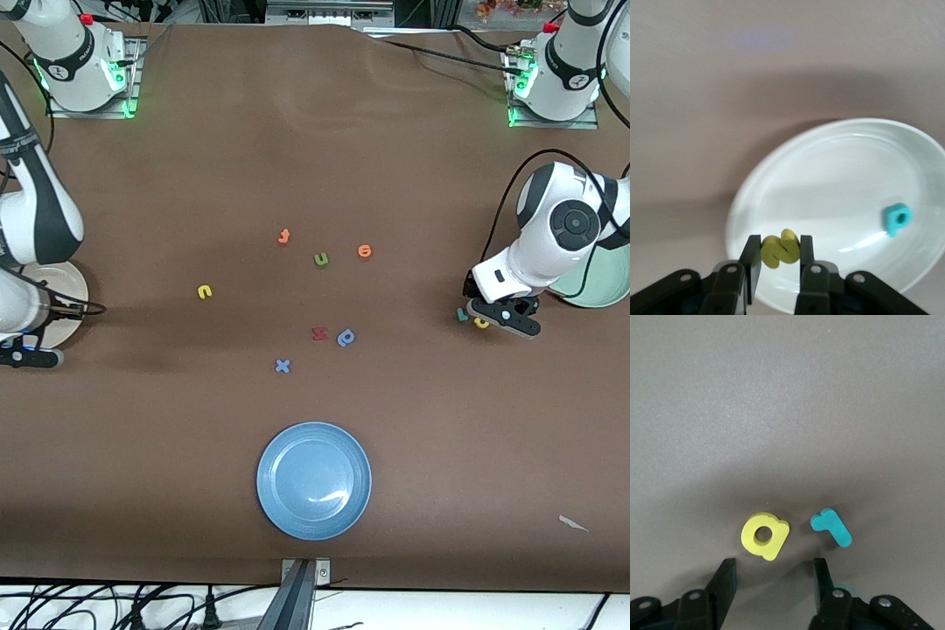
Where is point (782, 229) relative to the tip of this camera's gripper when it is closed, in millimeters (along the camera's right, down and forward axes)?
(-1, 3, 59)

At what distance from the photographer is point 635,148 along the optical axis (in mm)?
186

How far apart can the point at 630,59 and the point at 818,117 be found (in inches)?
5.16

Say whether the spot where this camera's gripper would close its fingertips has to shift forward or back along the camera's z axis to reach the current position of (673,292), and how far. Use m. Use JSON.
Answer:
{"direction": "back", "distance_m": 0.061}

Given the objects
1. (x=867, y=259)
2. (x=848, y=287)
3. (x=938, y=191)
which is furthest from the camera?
(x=867, y=259)

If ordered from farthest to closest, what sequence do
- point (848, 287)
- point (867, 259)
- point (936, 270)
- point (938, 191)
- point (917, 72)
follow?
point (936, 270) > point (867, 259) > point (938, 191) > point (917, 72) > point (848, 287)

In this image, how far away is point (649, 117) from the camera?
0.588ft

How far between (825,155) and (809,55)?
0.075 metres

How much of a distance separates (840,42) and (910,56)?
5.5 cm

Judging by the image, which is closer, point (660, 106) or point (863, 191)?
point (660, 106)

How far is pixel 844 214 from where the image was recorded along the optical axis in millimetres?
227

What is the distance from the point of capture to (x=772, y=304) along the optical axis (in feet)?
0.759

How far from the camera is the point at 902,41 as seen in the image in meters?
0.180

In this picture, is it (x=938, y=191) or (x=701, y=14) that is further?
(x=938, y=191)

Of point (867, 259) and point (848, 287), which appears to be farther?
point (867, 259)

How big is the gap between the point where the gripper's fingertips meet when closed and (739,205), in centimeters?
4.9

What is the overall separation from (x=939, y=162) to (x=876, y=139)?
57mm

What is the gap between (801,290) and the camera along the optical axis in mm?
103

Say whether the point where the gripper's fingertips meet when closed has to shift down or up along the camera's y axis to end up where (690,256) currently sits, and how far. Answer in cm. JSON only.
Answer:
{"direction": "down", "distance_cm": 2.8}

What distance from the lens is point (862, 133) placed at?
194mm

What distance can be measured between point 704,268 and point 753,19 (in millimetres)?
209

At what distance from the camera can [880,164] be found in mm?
211

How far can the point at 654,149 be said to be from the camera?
0.616 ft

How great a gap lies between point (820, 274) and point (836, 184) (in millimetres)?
109

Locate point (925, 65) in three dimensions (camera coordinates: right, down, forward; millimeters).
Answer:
(106, -70, 189)

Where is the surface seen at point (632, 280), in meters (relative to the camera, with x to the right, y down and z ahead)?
(-0.137, 0.108, 0.228)

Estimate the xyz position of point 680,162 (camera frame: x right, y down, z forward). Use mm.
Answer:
(-80, 4, 194)
